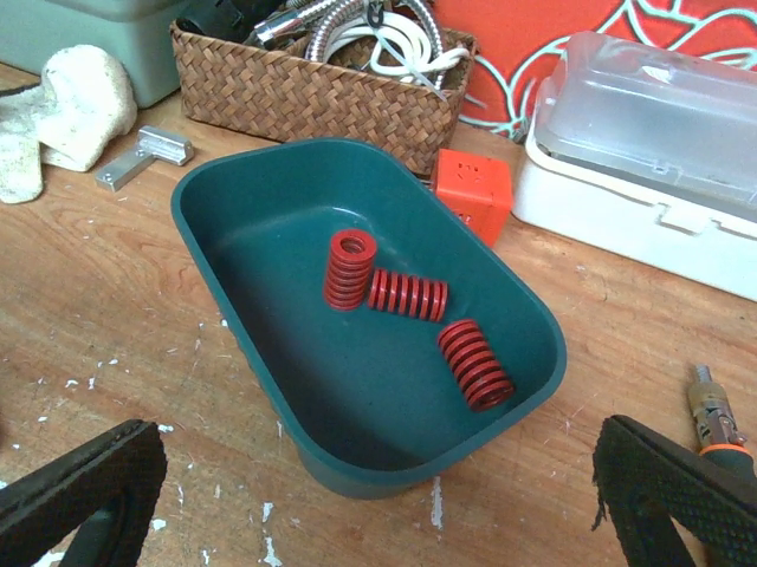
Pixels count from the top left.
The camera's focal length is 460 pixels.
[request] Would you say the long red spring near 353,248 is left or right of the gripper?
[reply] left
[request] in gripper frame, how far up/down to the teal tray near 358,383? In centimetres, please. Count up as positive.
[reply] -11
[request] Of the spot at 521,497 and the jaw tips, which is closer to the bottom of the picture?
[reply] the spot at 521,497
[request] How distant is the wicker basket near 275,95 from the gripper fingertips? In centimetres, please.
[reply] 38
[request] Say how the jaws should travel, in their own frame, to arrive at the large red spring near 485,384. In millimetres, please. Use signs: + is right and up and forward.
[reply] 62, -104, 145
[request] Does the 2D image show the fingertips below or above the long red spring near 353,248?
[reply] below
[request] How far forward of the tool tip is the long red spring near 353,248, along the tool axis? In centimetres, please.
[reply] 21
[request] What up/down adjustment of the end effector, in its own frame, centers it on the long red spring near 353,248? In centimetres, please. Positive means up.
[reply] -5
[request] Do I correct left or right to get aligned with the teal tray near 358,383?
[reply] left
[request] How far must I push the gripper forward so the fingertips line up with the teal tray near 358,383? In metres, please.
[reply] 0.16
